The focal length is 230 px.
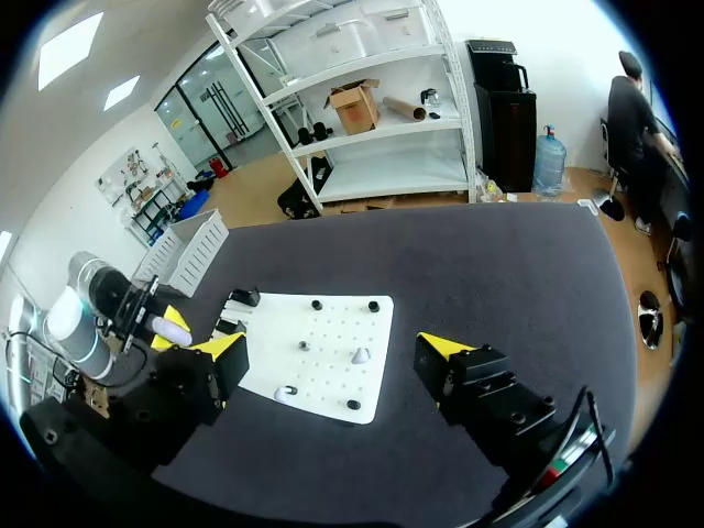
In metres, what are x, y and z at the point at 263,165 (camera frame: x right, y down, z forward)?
(-1.181, -1.443, 3.357)

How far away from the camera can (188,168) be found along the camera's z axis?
3.963 meters

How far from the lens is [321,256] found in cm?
39.1

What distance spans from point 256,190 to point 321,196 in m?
1.435

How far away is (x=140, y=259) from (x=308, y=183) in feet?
11.407

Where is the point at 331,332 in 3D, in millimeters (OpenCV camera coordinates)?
(-8, 97, 285)

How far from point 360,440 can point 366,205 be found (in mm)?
1558

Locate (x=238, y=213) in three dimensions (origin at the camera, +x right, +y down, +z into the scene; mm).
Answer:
(-1171, -501, 2524)

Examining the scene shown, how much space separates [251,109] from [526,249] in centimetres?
403.3

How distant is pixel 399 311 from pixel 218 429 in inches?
12.42

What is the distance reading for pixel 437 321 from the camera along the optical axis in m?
0.247

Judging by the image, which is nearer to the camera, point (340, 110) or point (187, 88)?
point (340, 110)

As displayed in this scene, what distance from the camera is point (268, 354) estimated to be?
29.4 cm

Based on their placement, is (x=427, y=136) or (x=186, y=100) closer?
(x=427, y=136)

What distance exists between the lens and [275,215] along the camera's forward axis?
2.127 meters

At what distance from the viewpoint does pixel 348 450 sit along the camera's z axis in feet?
0.602

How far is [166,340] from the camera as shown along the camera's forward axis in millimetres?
224

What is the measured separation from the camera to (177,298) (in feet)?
1.625

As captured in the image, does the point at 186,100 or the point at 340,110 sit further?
the point at 186,100

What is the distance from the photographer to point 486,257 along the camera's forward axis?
0.270 m

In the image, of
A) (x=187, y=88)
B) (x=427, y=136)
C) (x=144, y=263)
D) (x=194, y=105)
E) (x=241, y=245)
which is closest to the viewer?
(x=241, y=245)

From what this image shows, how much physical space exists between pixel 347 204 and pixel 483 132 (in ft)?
3.772

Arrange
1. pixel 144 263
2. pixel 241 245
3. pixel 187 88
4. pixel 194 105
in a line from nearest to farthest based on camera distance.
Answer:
pixel 241 245
pixel 144 263
pixel 187 88
pixel 194 105
